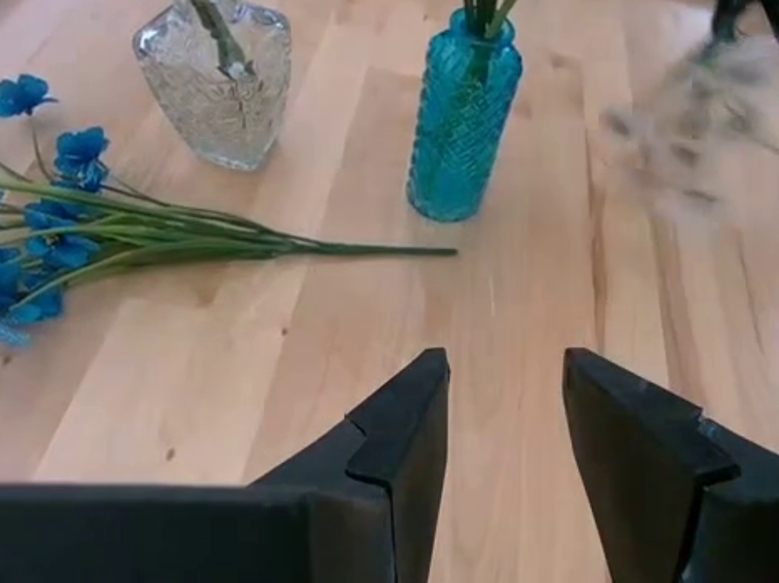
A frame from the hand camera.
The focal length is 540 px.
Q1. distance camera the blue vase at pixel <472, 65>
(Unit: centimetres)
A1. Its depth is about 28.9 centimetres.

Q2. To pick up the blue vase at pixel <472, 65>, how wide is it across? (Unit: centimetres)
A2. Around 5.0 centimetres across.

